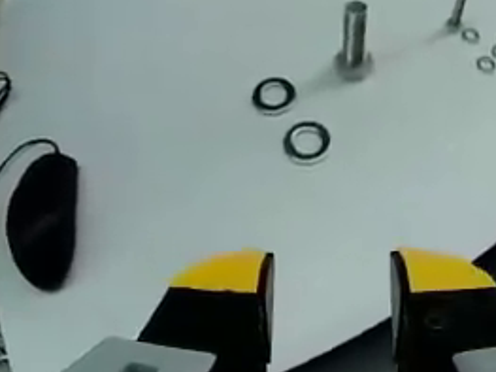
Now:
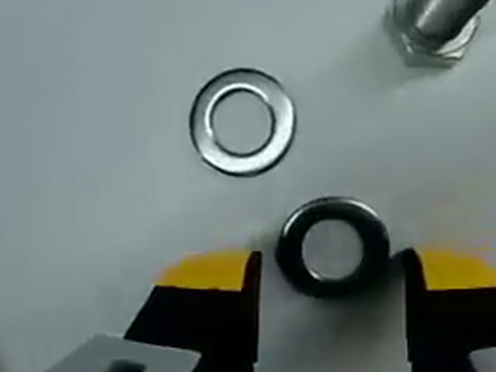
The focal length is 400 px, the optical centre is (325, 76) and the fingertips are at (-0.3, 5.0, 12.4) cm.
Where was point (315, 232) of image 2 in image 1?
[301, 134]
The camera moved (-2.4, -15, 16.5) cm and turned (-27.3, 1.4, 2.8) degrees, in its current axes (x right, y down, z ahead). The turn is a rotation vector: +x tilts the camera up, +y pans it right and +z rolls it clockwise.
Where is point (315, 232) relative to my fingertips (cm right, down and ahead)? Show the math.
In image 1: (301, 134)
Lens distortion: small
Without the rotation = (301, 134) rotated by (27.3, -1.4, -2.8) degrees = (288, -61)
Disparity in y = -61 - 232 = -293 px
Pixels from centre = -61 - 76 = -137 px
Depth = (focal length * move down - pixels from centre * move ahead) / disparity = (400 * (-15) - (-137) * 16.5) / (-293) = (-6000 - (-2260.5)) / (-293) = -3739.5 / (-293) = 12.8 cm
Right of the camera: about -0.3 cm
Down from the camera: about 5.2 cm
From the fingertips = (right, down, depth) - fingertips = (-0.3, 5.2, 12.8) - (-0.3, 5.0, 12.4) = (0.0, 0.2, 0.4) cm
Between the fingers? yes
